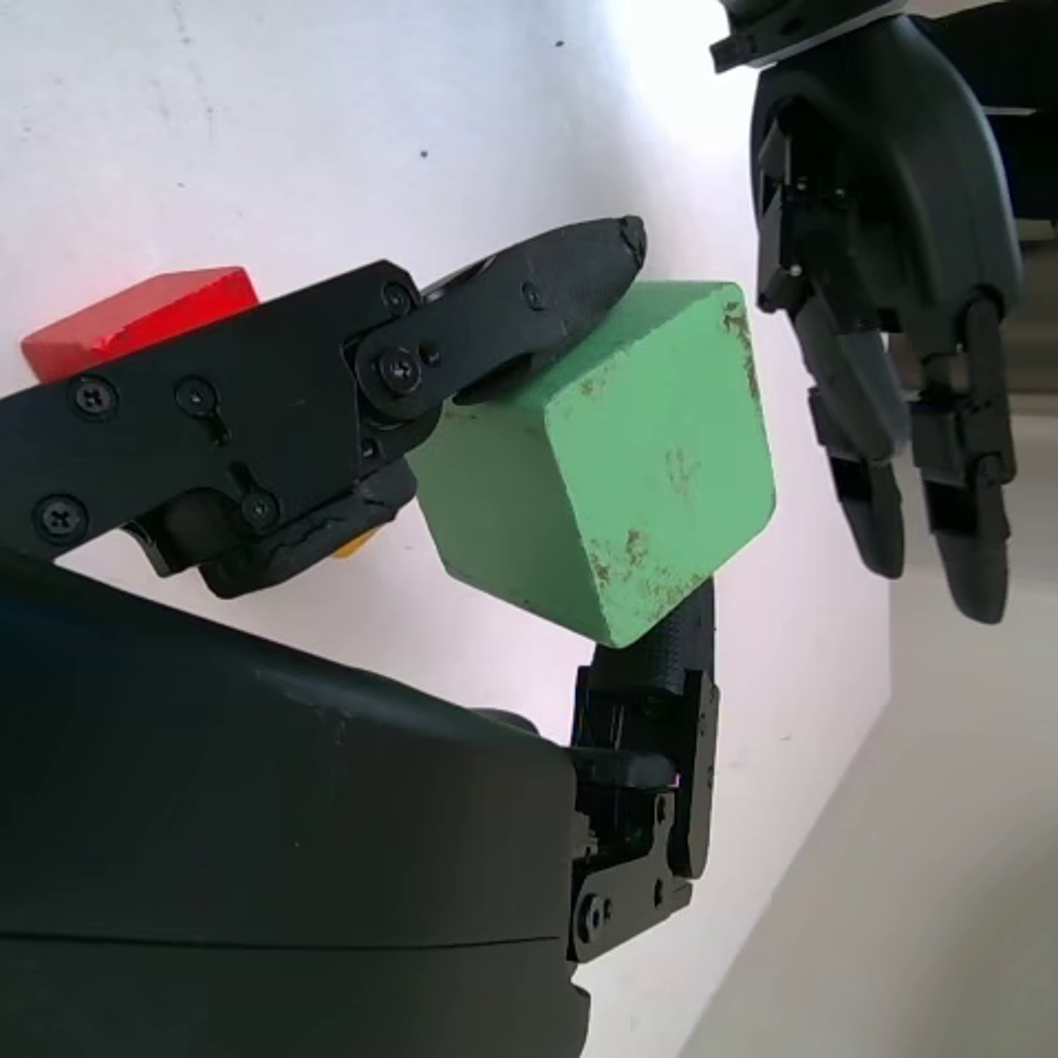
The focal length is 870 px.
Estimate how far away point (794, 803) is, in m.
0.76
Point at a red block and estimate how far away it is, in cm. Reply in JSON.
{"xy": [139, 322], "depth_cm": 21.1}
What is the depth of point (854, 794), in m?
1.13
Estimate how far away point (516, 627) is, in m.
0.42
